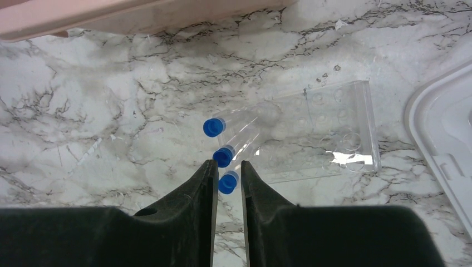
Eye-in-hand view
> Suppose a caption reads 'the blue cap seen at (214, 125) appears on the right side of the white lid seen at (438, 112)'. Is the caption in error? Return JSON.
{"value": "yes"}
> Swiping the white lid away from the gripper: left or right, from the camera's view? Return JSON.
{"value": "right"}
